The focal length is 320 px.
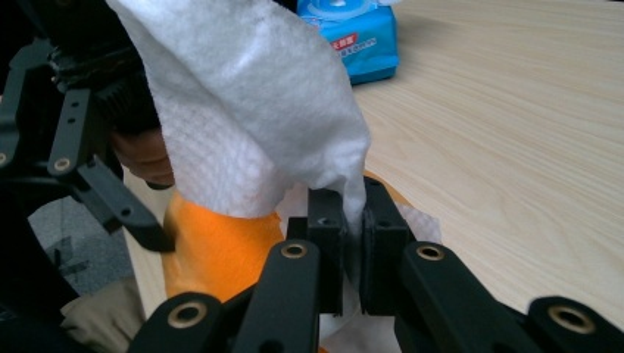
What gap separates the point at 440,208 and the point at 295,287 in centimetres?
20.4

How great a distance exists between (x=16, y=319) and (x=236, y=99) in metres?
0.37

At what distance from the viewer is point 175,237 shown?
14.0 cm

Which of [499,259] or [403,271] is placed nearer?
[403,271]

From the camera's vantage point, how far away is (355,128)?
8.5 centimetres

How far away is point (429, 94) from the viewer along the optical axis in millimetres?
336

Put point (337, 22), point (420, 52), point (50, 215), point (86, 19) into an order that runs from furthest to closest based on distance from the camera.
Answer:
point (50, 215) → point (420, 52) → point (337, 22) → point (86, 19)

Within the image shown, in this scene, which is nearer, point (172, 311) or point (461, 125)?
point (172, 311)

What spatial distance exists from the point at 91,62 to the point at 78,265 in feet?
4.34

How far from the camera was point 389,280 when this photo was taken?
0.08 meters

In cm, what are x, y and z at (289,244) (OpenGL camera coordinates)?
(-0.5, -1.5, -7.0)

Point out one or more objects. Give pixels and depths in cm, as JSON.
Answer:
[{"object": "white wipe", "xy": [243, 111], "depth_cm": 7.6}, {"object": "fruit", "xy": [222, 250], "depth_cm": 12.0}]

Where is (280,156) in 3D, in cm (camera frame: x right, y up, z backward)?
(-0.8, 0.5, -8.4)

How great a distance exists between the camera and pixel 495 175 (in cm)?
24.5

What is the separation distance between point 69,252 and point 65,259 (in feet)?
0.10

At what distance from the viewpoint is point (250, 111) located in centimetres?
7.6

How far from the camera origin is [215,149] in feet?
0.31

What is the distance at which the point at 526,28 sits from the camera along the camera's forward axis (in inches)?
15.18
